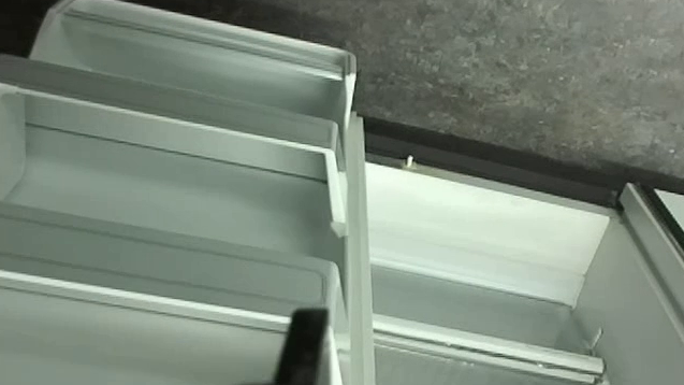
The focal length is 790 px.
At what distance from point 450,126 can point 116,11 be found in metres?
0.631

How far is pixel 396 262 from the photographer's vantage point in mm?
1445

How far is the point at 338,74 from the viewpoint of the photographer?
1.181m

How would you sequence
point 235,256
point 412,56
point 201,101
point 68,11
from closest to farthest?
1. point 235,256
2. point 201,101
3. point 68,11
4. point 412,56

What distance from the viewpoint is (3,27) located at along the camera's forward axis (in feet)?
4.690

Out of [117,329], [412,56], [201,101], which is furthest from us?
[412,56]

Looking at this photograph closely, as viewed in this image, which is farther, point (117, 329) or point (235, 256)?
point (117, 329)

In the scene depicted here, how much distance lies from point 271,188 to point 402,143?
498mm

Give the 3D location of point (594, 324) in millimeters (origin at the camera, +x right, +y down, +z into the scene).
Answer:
(449, 235, 1369)

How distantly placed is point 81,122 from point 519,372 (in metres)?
0.761

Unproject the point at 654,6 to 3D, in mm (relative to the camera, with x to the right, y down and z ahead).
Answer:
(545, -322, 1365)

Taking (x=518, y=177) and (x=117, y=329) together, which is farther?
(x=518, y=177)

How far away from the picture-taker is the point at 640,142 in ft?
4.902

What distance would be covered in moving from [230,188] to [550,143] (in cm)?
75.3

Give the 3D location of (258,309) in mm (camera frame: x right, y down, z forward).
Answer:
(-61, 86, 575)

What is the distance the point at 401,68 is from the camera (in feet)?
4.730

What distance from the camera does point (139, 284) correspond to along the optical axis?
56.8cm

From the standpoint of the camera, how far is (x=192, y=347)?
26.86 inches

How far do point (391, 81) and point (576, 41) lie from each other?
0.337 meters

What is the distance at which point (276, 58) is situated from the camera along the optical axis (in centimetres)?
118.1

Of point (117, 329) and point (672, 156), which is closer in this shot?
point (117, 329)

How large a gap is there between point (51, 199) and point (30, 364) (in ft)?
0.920

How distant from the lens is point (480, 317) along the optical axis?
138.5 centimetres
